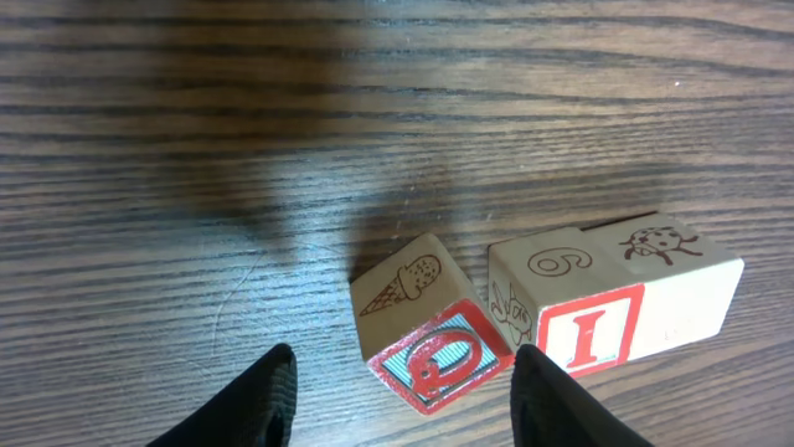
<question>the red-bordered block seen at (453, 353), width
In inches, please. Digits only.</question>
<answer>1.2</answer>
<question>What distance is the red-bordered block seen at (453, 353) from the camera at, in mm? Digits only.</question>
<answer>99</answer>
